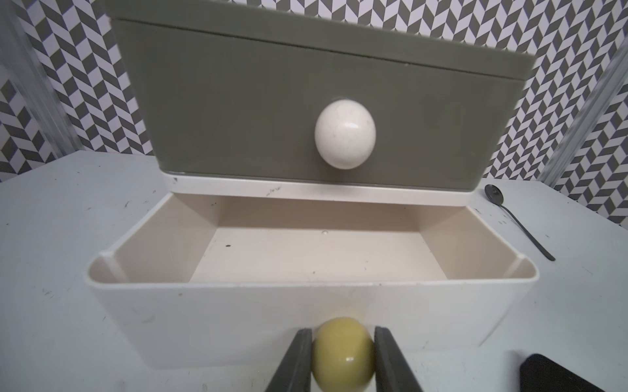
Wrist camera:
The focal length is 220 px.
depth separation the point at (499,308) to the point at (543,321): 14 centimeters
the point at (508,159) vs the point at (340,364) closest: the point at (340,364)
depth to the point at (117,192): 35 centimeters
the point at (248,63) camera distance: 10 centimeters
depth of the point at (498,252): 14 centimeters
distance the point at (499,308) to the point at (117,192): 50 centimeters
